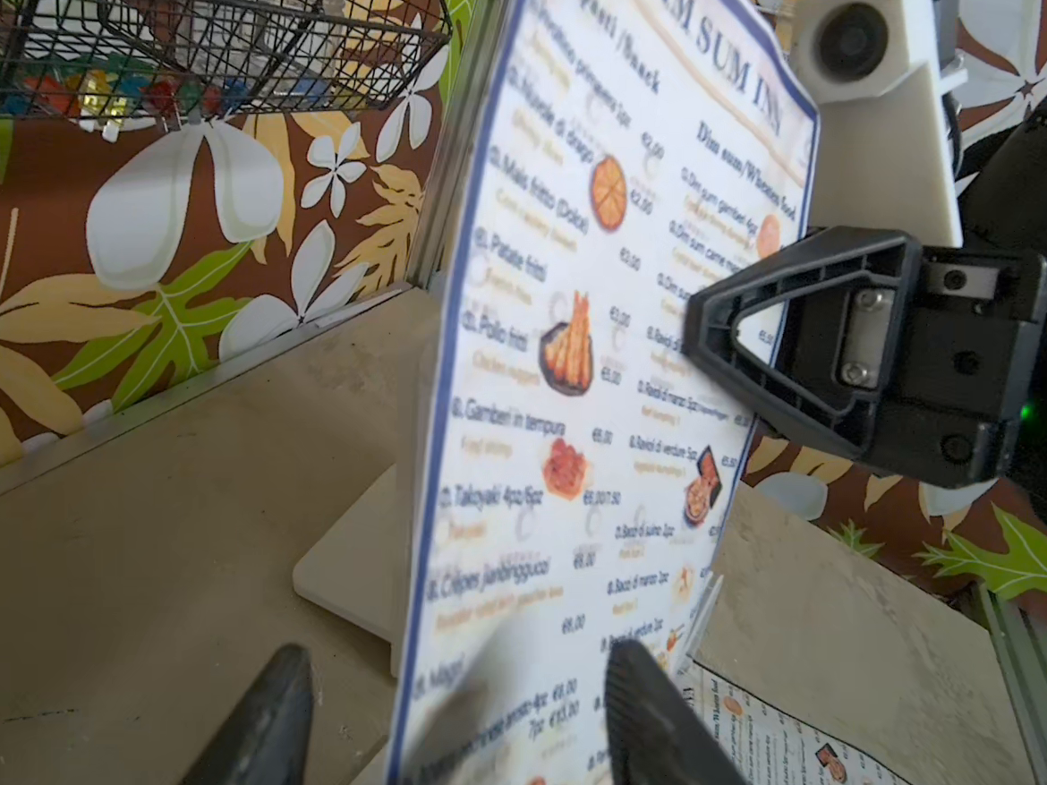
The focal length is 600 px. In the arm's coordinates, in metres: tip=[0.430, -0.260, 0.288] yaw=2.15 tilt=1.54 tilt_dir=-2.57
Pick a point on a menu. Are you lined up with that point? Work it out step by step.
Menu: at (643, 149)
Spot straight below the gripper: (449, 711)
Gap right in the picture ≈ 0.020 m
Gap up in the picture ≈ 0.071 m
Picture right, in the arm's axes = (cos(yaw), sin(yaw)) = (cos(2.15), sin(2.15)) = (-0.547, 0.837)
Picture up, in the arm's axes = (-sin(yaw), cos(yaw)) = (-0.837, -0.547)
Move = gap right · picture right + gap up · picture up = 0.020 · (-0.547, 0.837) + 0.071 · (-0.837, -0.547) = (-0.070, -0.022) m
New position = tip + move = (0.430, -0.260) + (-0.070, -0.022) = (0.360, -0.282) m
Distance to move = √((-0.070)² + (-0.022)²) = 0.073 m
Lined up (within 0.02 m)? 0.073 ≥ 0.02, so no
